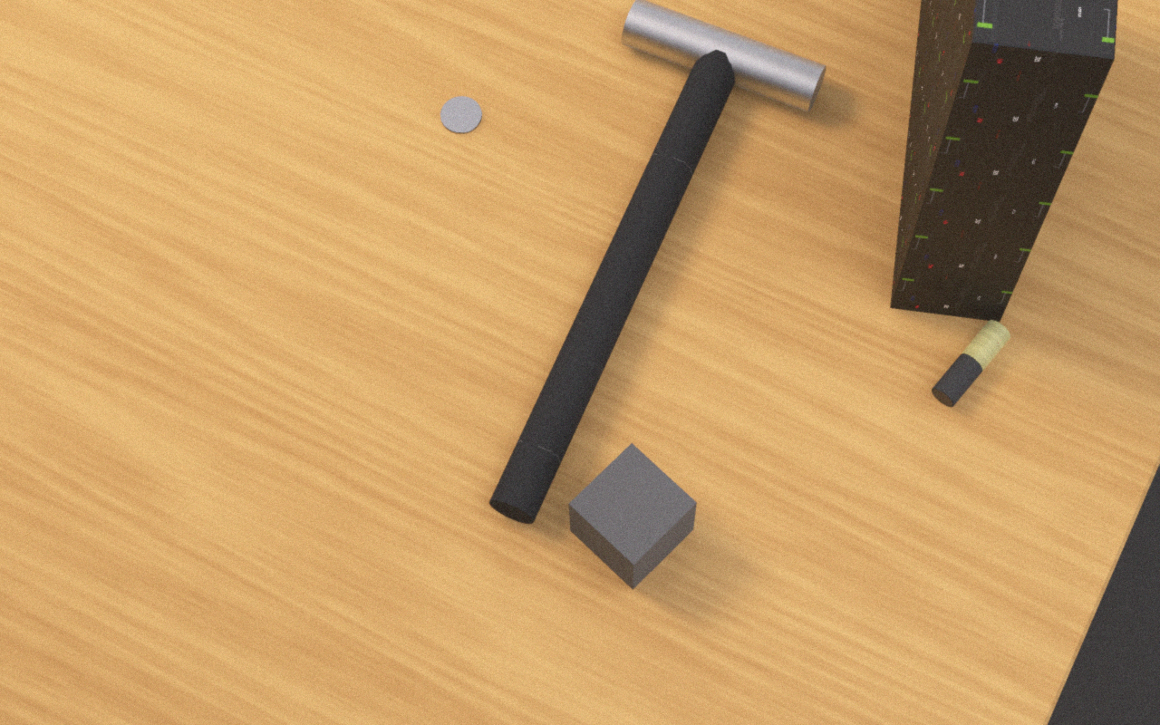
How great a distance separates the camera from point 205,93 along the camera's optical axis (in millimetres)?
1163

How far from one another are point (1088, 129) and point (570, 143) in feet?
0.927

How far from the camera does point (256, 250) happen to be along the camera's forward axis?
1127mm

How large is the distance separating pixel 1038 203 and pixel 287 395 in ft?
1.293

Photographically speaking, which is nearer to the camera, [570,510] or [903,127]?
[570,510]

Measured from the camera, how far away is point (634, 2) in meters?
1.152

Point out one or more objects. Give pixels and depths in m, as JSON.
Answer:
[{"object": "battery", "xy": [971, 363], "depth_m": 1.081}, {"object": "coin", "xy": [460, 115], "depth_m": 1.153}]

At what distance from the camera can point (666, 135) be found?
3.686ft

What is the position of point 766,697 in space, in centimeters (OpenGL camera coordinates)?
(9.1, -16.4, -103.2)

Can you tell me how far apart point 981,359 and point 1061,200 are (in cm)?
11.1

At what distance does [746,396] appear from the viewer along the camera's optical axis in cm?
109.1

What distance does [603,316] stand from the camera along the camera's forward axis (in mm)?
1082

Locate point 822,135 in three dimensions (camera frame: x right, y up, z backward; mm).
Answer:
(132, 124, -1148)

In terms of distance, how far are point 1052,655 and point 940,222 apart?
0.222 m

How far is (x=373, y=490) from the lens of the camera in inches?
42.32

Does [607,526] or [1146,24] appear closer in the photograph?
[607,526]

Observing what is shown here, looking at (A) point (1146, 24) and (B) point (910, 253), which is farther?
(A) point (1146, 24)

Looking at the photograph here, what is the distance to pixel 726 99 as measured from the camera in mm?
1140
